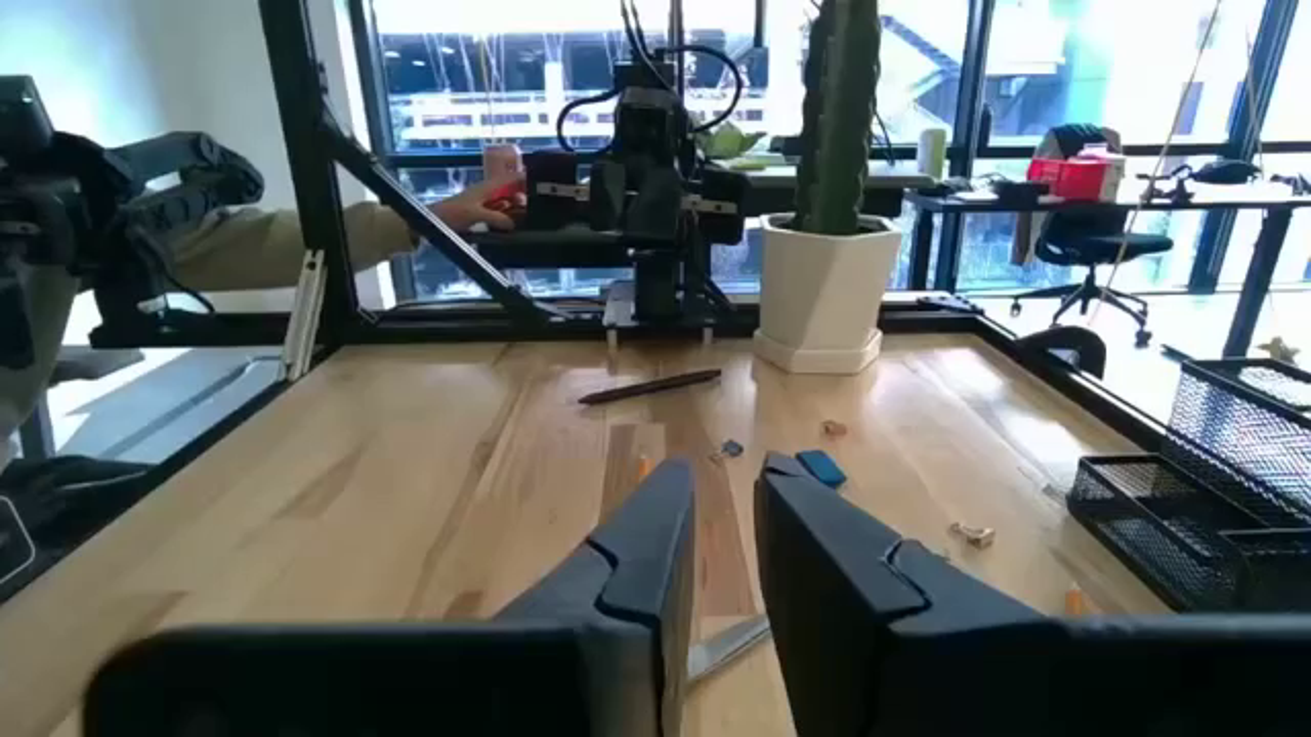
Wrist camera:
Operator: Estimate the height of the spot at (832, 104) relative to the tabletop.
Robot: Relative to the tabletop, the height of the spot at (832, 104) is 24.6 centimeters.
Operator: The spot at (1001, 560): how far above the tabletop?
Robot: Measured up from the tabletop, the spot at (1001, 560) is at 0.0 centimeters.
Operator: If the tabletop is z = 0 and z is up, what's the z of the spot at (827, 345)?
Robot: Relative to the tabletop, the height of the spot at (827, 345) is 3.0 centimeters.
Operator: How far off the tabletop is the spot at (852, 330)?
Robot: Measured up from the tabletop, the spot at (852, 330) is at 4.5 centimeters.
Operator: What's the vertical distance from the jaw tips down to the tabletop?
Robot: To bring its tips level with the tabletop, the hand must descend 18.5 centimeters.
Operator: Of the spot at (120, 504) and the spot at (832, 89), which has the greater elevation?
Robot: The one that's higher is the spot at (832, 89).
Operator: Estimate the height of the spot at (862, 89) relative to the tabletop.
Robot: Relative to the tabletop, the height of the spot at (862, 89) is 25.9 centimeters.
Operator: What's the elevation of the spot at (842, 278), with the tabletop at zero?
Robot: Relative to the tabletop, the height of the spot at (842, 278) is 9.7 centimeters.
